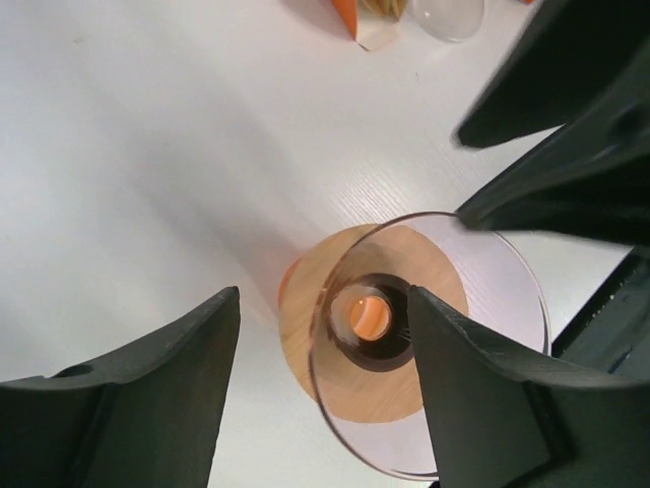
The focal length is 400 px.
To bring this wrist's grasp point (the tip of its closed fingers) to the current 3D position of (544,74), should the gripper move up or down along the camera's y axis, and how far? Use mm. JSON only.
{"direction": "up", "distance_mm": 73}

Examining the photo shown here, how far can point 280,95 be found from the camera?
379mm

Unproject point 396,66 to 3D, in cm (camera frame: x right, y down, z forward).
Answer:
(6.8, -18.2, 40.9)

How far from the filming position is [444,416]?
0.343ft

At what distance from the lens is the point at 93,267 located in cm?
33.2

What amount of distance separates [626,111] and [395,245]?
0.17 metres

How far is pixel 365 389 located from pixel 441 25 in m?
0.39

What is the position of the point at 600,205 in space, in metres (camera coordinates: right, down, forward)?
(0.081, -0.011, 0.117)

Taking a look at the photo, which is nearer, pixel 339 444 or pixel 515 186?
pixel 515 186

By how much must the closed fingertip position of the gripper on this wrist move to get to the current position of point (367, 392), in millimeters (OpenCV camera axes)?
(23, 72, 83)

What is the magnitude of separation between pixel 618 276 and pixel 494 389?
0.49 metres

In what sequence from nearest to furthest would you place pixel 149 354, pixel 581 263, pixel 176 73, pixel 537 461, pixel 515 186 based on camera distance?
pixel 537 461
pixel 149 354
pixel 515 186
pixel 176 73
pixel 581 263

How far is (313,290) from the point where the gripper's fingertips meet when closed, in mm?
82

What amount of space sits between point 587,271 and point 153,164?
0.47 meters

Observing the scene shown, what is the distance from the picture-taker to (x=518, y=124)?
0.496 ft

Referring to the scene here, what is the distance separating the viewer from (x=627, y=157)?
0.297 ft

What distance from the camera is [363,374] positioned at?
0.23 metres

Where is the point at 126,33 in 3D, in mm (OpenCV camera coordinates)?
(-185, -188, 351)

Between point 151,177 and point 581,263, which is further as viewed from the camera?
point 581,263

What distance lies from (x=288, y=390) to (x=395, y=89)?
12.46 inches

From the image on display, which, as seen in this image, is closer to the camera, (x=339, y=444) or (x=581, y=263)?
(x=339, y=444)

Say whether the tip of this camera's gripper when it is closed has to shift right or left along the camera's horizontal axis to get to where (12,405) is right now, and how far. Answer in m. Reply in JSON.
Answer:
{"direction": "left", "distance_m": 0.034}

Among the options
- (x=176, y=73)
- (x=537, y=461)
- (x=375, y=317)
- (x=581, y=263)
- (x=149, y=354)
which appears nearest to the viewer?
(x=537, y=461)

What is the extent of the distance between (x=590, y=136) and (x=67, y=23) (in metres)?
0.42

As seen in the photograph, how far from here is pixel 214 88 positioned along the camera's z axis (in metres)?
0.36

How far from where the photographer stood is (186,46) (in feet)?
1.19

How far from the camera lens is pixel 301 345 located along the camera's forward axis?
0.740 ft
